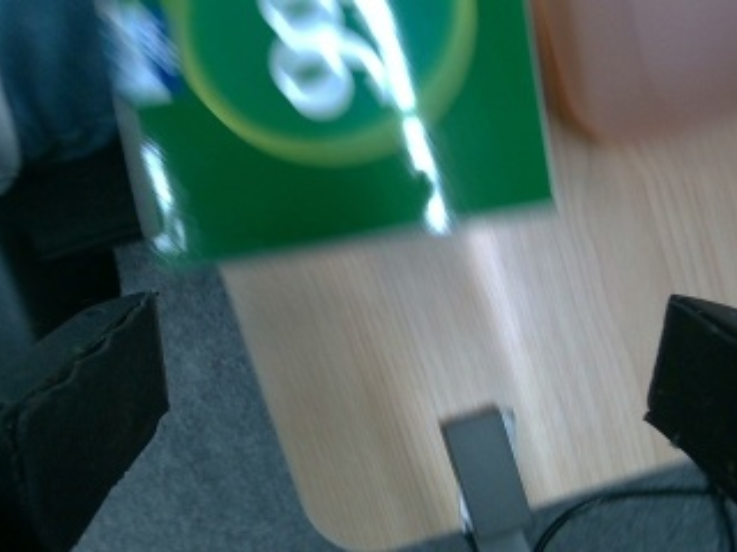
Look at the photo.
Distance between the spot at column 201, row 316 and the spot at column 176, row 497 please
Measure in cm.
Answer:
31.2 cm.
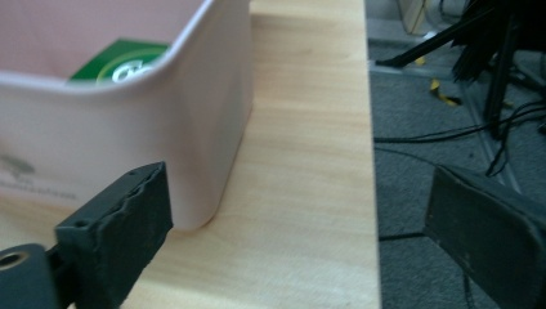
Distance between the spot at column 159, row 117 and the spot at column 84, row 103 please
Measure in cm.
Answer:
2.5 cm.
